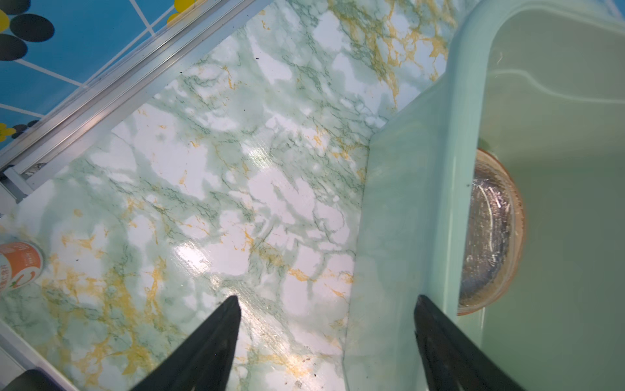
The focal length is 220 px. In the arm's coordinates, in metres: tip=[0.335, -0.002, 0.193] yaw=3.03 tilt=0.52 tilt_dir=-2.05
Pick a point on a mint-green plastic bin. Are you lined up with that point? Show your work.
Mint-green plastic bin: pixel (528, 94)
Spot straight below the gripper: (293, 230)
Offset right in the picture ≈ 0.169 m
Offset up in the picture ≈ 0.115 m
Picture right, in the arm's axes = (cos(yaw), sin(yaw)) = (cos(3.03), sin(3.03)) = (-0.994, 0.111)
Picture up, in the arm's axes = (-sin(yaw), cos(yaw)) = (-0.111, -0.994)
Move = offset right × picture right + offset up × picture up = 0.169 × (-0.994, 0.111) + 0.115 × (-0.111, -0.994) = (-0.181, -0.096) m
Target = tip + move = (0.335, -0.002) + (-0.181, -0.096) = (0.154, -0.098) m
Distance to move = √((-0.181)² + (-0.096)²) = 0.205 m
Lined up (within 0.02 m)? 0.205 ≥ 0.02, so no
